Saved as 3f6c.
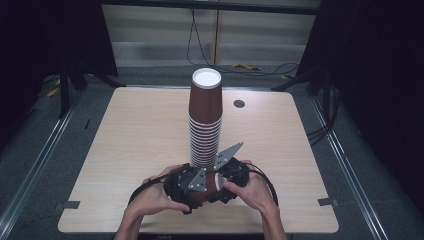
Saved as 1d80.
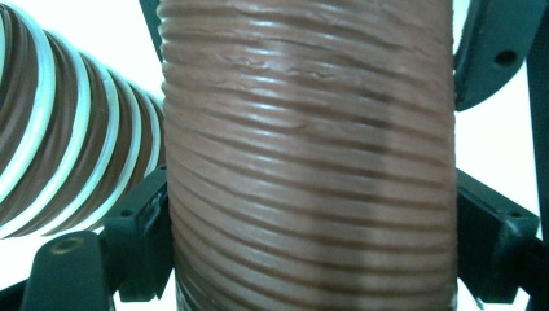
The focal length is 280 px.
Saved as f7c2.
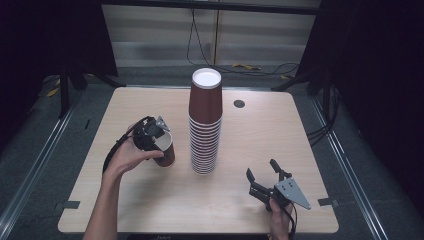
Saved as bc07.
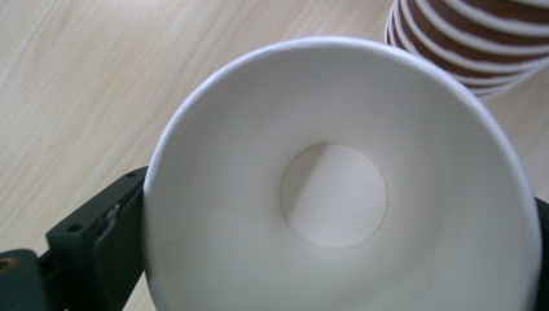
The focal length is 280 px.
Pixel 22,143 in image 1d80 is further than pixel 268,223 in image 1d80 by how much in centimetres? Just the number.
3.4
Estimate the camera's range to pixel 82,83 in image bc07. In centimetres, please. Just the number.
21.5
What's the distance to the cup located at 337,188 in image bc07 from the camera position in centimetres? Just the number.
13.5
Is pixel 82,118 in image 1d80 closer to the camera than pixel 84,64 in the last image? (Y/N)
Y.
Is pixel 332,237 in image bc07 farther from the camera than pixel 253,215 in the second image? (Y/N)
Y.
